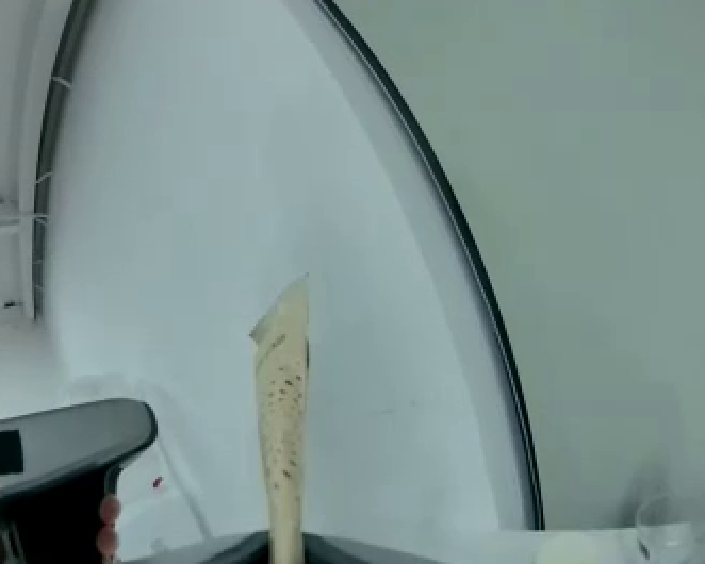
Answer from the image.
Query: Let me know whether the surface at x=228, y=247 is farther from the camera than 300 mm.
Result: Yes.
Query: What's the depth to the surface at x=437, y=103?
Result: 488 mm.
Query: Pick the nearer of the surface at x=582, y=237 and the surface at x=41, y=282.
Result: The surface at x=582, y=237.
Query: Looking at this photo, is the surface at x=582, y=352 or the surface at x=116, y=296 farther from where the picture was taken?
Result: The surface at x=116, y=296.
